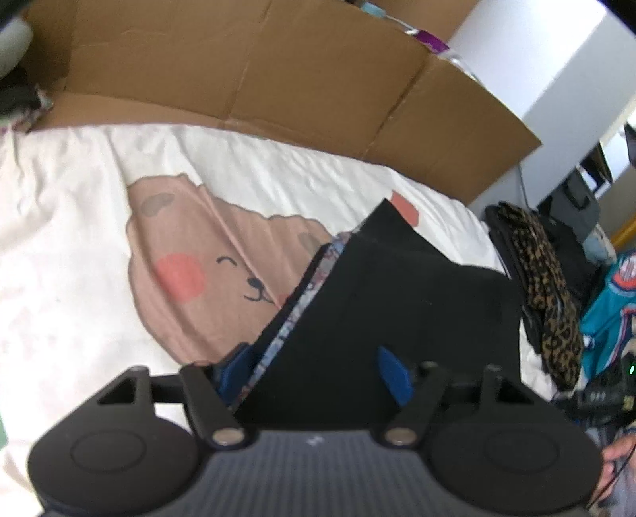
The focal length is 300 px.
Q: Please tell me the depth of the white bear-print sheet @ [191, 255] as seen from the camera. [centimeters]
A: 18.6
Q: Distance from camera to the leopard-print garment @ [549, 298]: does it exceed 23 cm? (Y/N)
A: Y
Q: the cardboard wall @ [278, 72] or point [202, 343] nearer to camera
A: point [202, 343]
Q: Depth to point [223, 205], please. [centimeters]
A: 22.2
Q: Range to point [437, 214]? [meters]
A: 0.371
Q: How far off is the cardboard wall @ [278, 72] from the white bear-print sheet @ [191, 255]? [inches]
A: 10.7
